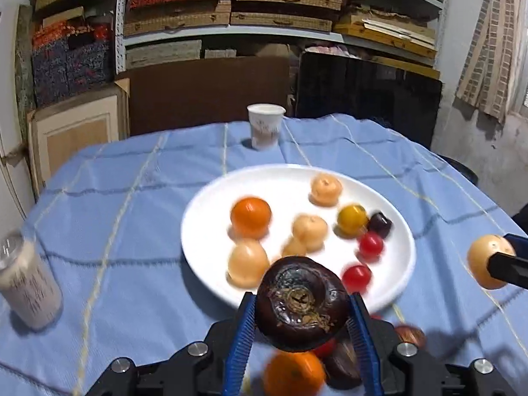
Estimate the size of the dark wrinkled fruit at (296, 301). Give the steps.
Real size ≈ 4.1 cm
Endpoints: (267, 270), (331, 338)
Size in pixels = √((331 − 267)² + (338 − 270)²) = 93 px
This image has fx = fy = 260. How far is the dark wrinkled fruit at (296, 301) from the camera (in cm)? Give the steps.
Depth = focal length × real size ÷ size in pixels = 260 × 4.1 ÷ 93 = 11.5 cm
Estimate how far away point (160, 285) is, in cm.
23.9
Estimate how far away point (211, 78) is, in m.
1.072
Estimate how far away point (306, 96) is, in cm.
121.4
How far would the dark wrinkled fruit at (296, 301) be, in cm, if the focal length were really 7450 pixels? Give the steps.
Depth = focal length × real size ÷ size in pixels = 7450 × 4.1 ÷ 93 = 328.4 cm
